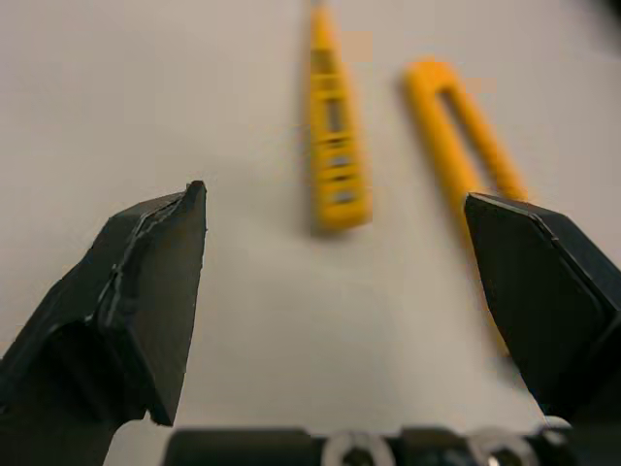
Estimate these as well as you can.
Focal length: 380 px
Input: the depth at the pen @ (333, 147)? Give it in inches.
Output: 5.4 inches
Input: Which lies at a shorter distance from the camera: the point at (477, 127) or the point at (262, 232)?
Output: the point at (262, 232)
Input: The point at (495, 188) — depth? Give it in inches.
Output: 5.8 inches
